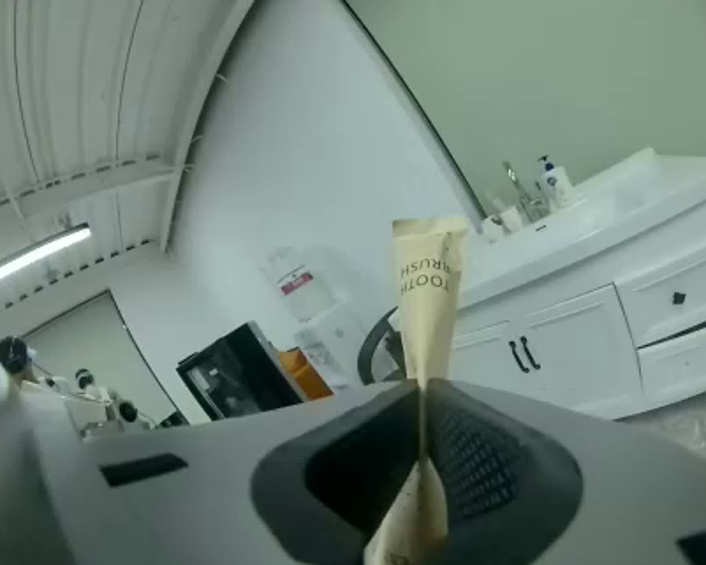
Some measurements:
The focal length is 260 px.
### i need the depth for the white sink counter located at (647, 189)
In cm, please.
39.2

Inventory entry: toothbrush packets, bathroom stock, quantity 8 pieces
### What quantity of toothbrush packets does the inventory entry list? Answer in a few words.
8 pieces

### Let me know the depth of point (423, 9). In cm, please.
83.4

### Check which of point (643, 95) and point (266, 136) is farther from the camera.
point (266, 136)

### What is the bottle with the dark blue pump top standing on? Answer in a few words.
The white sink counter

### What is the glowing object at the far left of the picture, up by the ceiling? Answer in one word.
Light

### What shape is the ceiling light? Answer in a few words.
Long and straight

